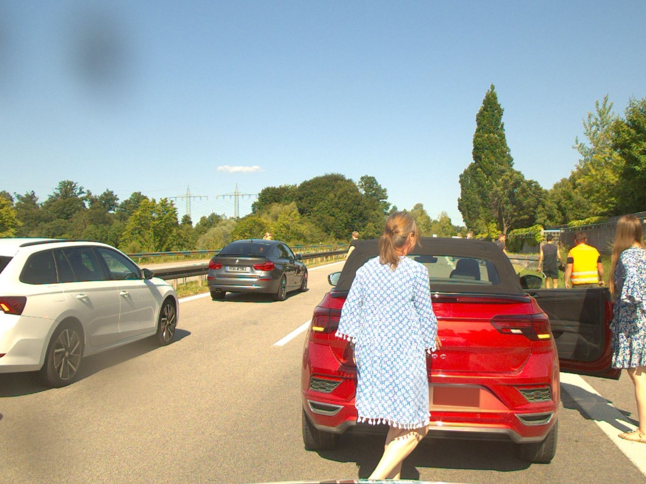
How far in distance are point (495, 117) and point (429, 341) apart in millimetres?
59749

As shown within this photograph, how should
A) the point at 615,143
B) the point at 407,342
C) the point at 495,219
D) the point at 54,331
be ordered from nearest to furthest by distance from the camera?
the point at 407,342, the point at 54,331, the point at 615,143, the point at 495,219

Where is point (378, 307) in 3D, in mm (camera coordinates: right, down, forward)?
(312, 347, 3622)

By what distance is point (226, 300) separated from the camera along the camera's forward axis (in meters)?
15.9

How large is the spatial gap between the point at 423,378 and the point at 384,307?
421 mm

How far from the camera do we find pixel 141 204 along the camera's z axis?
71253 mm

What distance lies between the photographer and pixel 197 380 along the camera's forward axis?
282 inches

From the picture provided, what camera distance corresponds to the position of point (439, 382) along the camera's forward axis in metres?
3.93

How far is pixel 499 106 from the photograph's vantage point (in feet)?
199

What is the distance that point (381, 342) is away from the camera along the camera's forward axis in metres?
3.52

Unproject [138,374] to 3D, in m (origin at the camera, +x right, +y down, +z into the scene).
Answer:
(-2.06, 1.41, 7.32)

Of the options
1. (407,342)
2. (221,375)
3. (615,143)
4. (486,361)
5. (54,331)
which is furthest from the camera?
(615,143)

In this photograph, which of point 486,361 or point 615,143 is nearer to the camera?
point 486,361

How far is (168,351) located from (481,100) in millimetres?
56539

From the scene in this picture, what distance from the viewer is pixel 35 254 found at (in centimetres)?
658

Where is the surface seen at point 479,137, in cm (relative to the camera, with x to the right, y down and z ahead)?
(1447, -924, 6016)

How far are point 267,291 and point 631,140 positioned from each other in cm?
1788

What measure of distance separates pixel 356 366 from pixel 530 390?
3.51 feet

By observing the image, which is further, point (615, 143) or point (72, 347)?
point (615, 143)

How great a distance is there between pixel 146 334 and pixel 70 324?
194 cm

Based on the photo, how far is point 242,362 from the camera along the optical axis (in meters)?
8.12

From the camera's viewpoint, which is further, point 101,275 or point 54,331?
point 101,275

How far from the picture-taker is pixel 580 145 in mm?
39034
